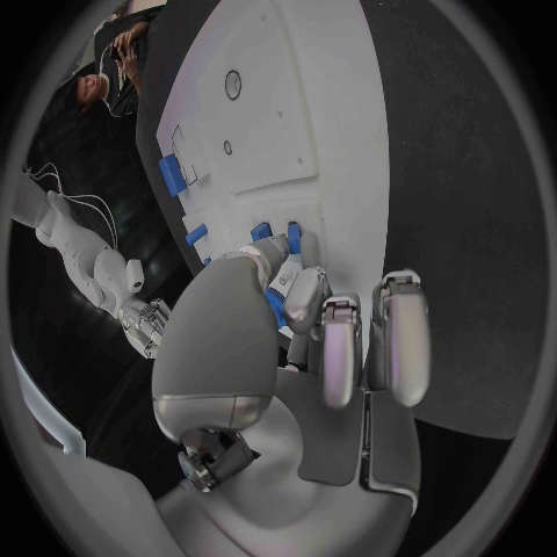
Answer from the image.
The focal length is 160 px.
In the depth comparison of the spot at pixel 367,241 and the spot at pixel 288,275, the closer one is the spot at pixel 367,241.
In the depth comparison of the spot at pixel 263,151 and the spot at pixel 334,262, the closer one is the spot at pixel 263,151.
In the depth comparison of the spot at pixel 296,186 and the spot at pixel 196,142, the closer one is the spot at pixel 296,186.
In camera coordinates, the spot at pixel 226,238 has a depth of 24.2 cm.
Taking depth into account, the spot at pixel 226,238 and the spot at pixel 367,241 are 20.5 cm apart.
distance from the spot at pixel 296,186 to the spot at pixel 334,262 is roughly 6.4 cm
